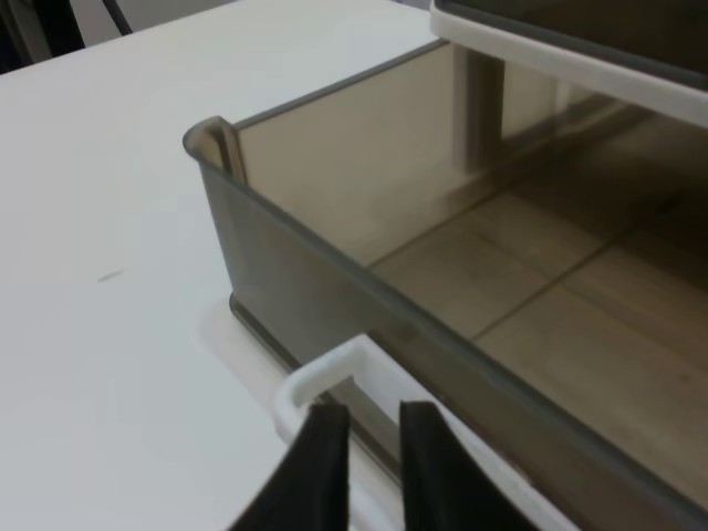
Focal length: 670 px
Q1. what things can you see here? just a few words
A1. an open grey drawer, a white handle, dark gripper fingers

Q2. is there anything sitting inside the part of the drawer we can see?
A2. no, the part of the drawer in view looks empty.

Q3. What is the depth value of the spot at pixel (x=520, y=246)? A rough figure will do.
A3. 320 mm

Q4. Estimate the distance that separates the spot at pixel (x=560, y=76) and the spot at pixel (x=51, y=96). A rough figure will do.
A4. 363 mm

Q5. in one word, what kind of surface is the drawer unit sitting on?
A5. table

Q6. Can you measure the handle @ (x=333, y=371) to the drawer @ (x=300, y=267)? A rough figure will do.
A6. 37 mm

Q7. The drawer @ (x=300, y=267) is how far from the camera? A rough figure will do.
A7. 211 mm

